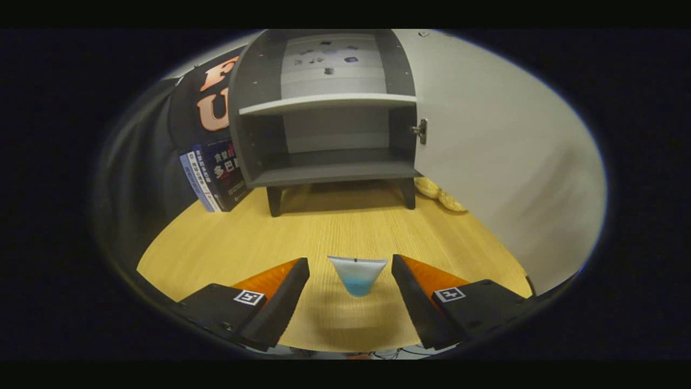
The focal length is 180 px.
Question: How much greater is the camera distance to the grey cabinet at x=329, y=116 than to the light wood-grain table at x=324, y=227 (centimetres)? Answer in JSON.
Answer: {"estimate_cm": 12.3}

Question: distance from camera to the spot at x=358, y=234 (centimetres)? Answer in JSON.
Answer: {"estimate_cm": 27.9}

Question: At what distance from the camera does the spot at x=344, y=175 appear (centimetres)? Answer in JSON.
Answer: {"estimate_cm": 29.4}

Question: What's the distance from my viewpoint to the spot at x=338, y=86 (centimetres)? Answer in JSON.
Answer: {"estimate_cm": 41.1}

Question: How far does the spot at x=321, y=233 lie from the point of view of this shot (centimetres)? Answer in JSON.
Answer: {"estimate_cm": 28.2}

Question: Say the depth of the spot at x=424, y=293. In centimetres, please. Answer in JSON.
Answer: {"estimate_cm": 8.0}

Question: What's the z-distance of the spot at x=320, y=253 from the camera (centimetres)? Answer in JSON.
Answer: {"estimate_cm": 24.5}

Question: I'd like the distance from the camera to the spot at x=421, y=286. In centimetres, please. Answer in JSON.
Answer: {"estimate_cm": 8.8}

